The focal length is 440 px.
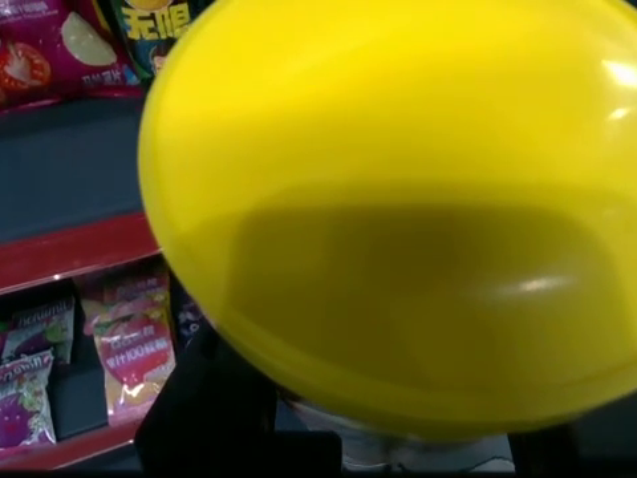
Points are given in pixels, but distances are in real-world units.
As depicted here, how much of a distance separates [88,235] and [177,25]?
0.182 m

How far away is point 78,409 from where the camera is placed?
2.206 ft

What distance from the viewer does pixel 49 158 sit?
16.67 inches

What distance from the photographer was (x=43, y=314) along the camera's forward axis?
0.765m

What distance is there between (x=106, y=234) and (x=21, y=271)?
0.231 feet

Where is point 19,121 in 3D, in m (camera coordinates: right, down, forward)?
(-0.304, -0.120, 0.464)

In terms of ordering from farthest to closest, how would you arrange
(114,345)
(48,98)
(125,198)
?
(114,345) > (48,98) > (125,198)

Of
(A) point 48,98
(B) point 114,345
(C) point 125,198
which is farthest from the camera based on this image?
(B) point 114,345

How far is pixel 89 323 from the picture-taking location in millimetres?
737

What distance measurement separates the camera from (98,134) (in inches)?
17.52

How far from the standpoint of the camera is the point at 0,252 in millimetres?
355

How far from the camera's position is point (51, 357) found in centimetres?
69.7

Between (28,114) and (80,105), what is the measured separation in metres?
0.051

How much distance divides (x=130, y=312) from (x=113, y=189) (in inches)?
15.89

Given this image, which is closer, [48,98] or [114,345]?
[48,98]

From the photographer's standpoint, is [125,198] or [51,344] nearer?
[125,198]

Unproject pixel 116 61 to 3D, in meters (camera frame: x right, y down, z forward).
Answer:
(-0.208, -0.184, 0.466)

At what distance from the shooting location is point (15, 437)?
0.635m

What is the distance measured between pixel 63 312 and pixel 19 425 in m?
0.187

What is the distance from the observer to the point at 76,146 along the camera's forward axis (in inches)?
17.10

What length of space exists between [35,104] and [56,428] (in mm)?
466

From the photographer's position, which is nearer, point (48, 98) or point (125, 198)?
point (125, 198)

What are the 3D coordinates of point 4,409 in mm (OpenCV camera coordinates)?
(-454, 249, 654)
